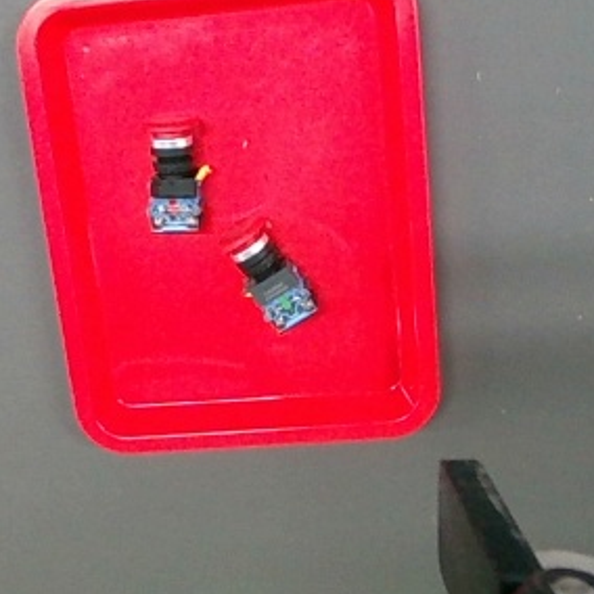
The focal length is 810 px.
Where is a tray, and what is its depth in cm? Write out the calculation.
Pixel: (53, 216)
Opposite edges: (47, 231), (430, 193)
Apparent size = √((430 − 47)² + (231 − 193)²) = 385 px
Actual size ≈ 26.9 cm
Distance from the camera = focal length × actual size / apparent size = 810 × 26.9 / 385 = 56.6 cm
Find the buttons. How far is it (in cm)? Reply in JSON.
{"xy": [174, 178], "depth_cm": 55.3}
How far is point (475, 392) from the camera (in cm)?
59.9
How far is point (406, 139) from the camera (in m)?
0.545
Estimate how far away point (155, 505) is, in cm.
63.7
